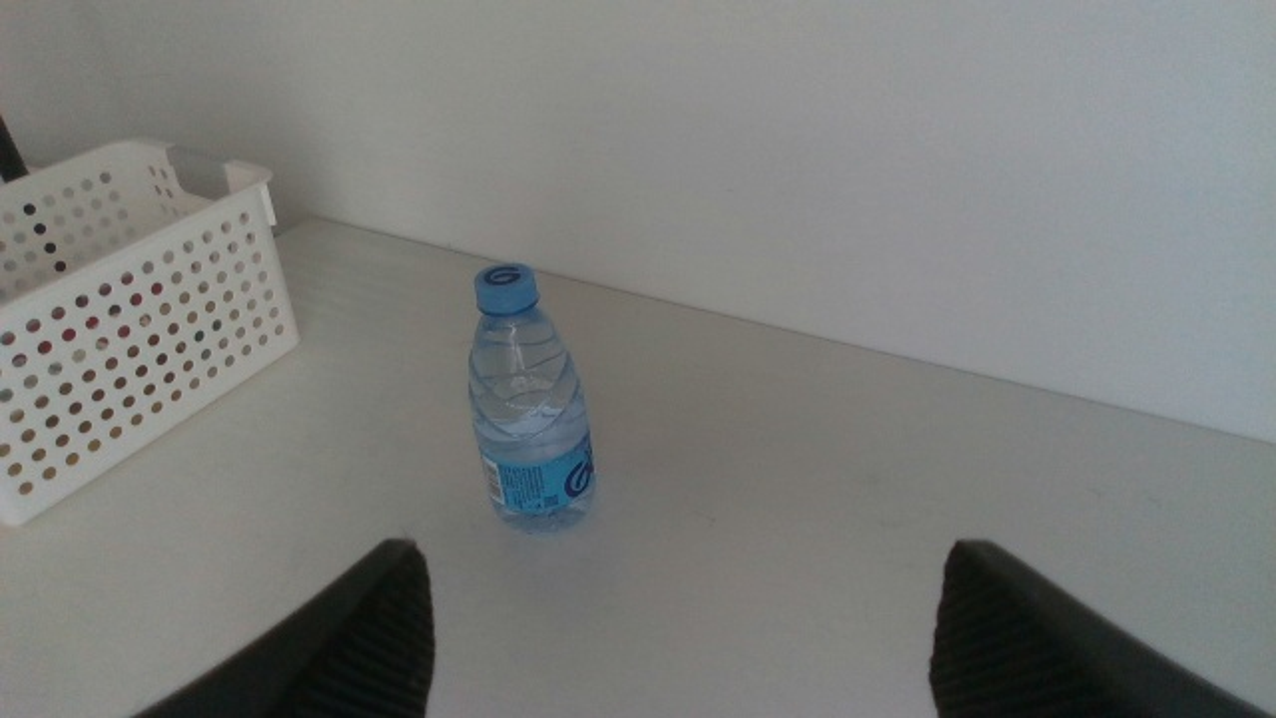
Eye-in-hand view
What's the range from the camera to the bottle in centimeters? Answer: 47.7 cm
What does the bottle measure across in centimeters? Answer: 6.0 cm
